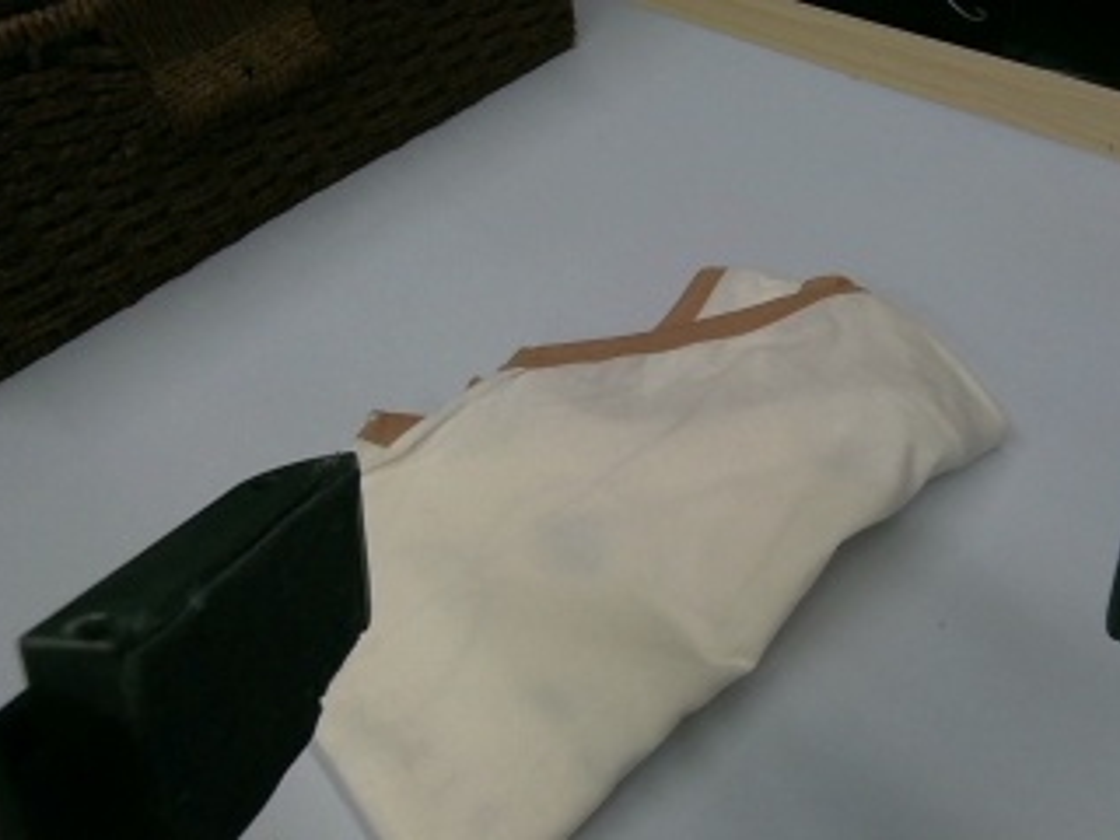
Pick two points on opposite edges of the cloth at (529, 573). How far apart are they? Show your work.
Real span ≈ 22.9 cm
Edges: (328, 758), (849, 280)
Span in pixels = √((849 − 328)² + (758 − 280)²) = 707 px
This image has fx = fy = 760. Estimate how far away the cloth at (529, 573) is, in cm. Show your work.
Distance = focal length × real span / span in pixels = 760 × 22.9 / 707 = 24.6 cm
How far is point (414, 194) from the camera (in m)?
0.383
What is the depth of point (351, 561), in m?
0.082
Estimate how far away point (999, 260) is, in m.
0.314
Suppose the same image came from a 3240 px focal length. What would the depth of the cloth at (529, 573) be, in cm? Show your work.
Distance = focal length × real span / span in pixels = 3240 × 22.9 / 707 = 104.9 cm
